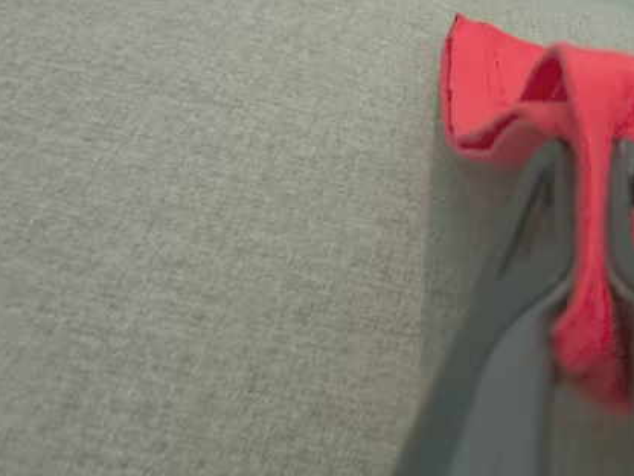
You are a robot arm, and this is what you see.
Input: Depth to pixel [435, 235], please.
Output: Approximately 208 mm.
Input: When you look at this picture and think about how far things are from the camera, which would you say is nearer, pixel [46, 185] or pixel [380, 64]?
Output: Pixel [46, 185].
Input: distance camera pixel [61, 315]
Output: Approximately 185 mm.
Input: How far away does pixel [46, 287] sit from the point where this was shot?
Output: Approximately 189 mm.
